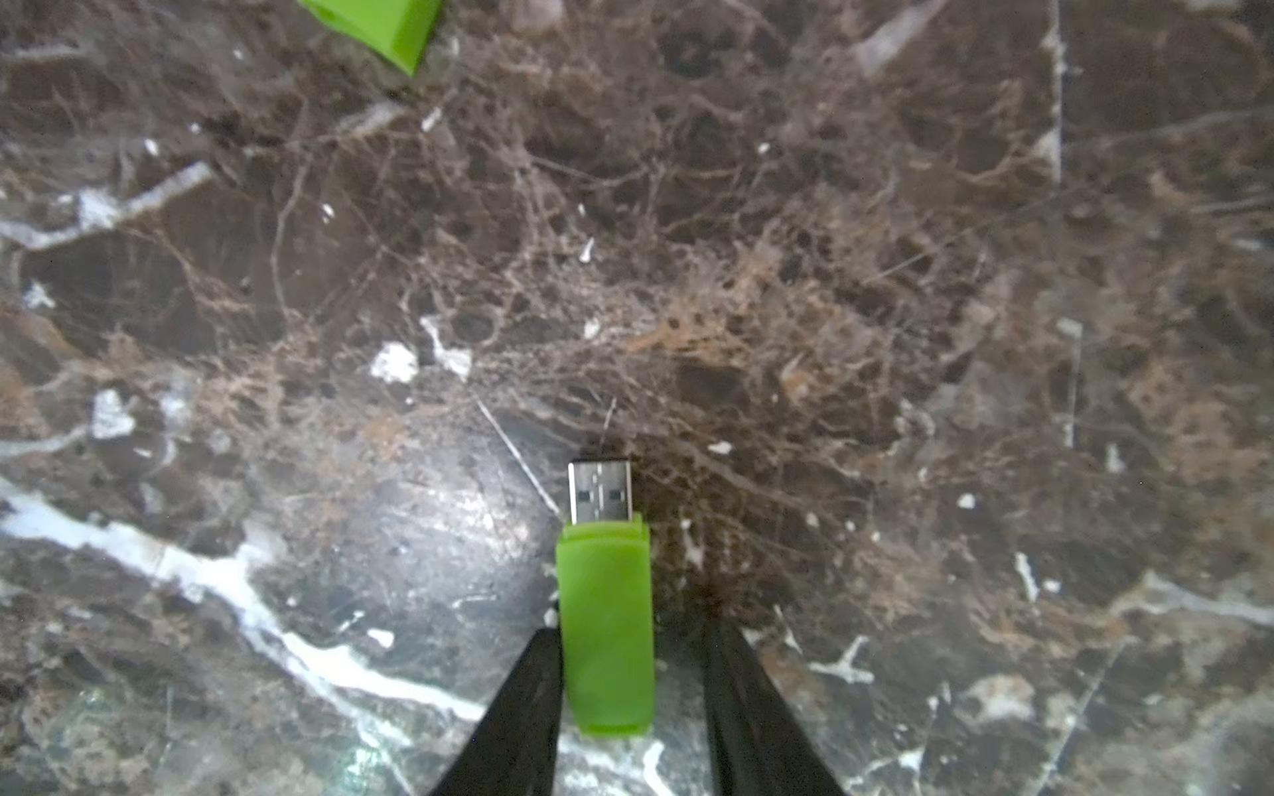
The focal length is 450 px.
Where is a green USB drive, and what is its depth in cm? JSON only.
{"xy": [604, 545], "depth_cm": 8.5}
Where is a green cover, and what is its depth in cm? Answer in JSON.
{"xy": [391, 26], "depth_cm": 7.5}
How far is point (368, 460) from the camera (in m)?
0.094
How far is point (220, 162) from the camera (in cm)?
8.6
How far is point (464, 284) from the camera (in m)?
0.088
